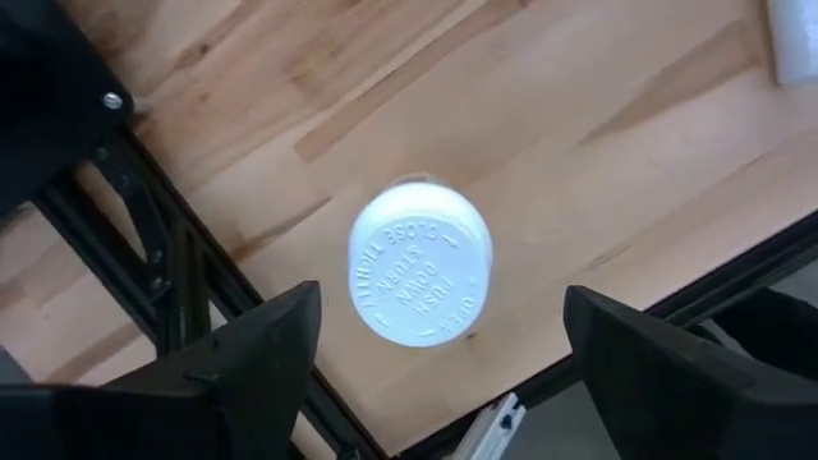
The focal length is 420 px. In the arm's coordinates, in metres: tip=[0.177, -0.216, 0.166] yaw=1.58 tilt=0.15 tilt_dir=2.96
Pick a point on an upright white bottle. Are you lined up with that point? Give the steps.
Upright white bottle: pixel (419, 281)
Where the gripper would land: (437, 265)
Offset right in the picture ≈ -0.006 m
Offset up in the picture ≈ -0.007 m
Picture right, in the arm's axes = (cos(yaw), sin(yaw)) = (cos(1.58), sin(1.58)) = (-0.009, 1.000)
Picture up, in the arm's axes = (-sin(yaw), cos(yaw)) = (-1.000, -0.009)
Move = offset right · picture right + offset up · picture up = -0.006 · (-0.009, 1.000) + (-0.007) · (-1.000, -0.009) = (0.007, -0.006) m
New position = tip + move = (0.177, -0.216) + (0.007, -0.006) = (0.184, -0.222) m
Length of the move = √(0.007² + (-0.006)²) = 0.009 m
Lined up (within 0.02 m)? 0.009 < 0.02, so yes
